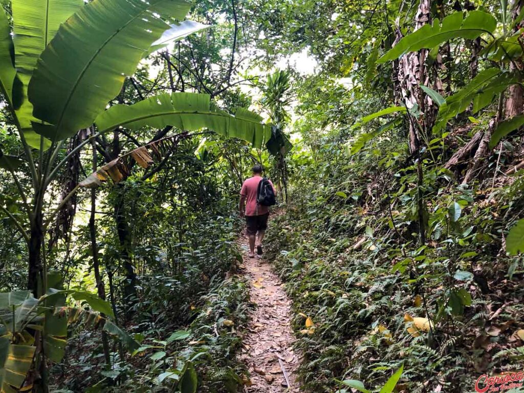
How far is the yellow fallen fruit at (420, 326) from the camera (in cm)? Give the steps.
Edge pixels: (405, 325), (433, 326)
Real span ≈ 23.8 cm
Span in pixels = √((433 - 405)² + (326 - 325)²) = 28 px
Focal length ≈ 300 px
Distance = focal length · real span / span in pixels = 300 · 23.8 / 28 = 255.0 cm
